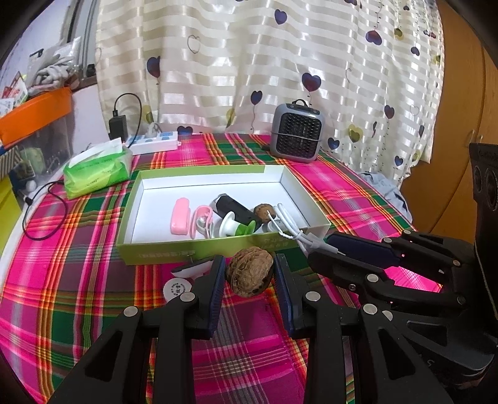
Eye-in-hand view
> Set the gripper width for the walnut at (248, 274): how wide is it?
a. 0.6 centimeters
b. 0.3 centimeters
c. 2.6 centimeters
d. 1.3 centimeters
c
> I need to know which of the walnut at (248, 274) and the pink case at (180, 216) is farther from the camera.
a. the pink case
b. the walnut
a
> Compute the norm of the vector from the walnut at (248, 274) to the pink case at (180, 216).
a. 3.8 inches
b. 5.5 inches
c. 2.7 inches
b
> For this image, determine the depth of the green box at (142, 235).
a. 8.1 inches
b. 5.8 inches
a
